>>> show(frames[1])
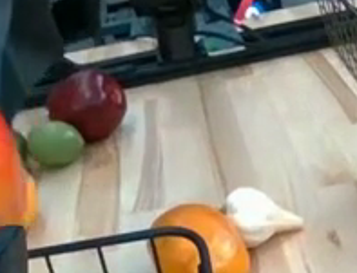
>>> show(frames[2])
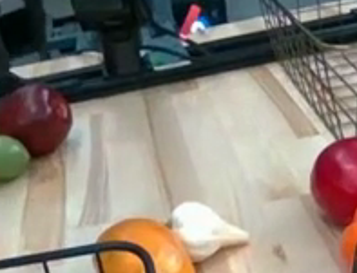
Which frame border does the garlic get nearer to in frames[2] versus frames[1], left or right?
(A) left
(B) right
(A) left

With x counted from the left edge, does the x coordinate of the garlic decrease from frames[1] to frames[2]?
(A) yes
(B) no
(A) yes

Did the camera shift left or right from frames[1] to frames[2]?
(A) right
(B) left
(A) right

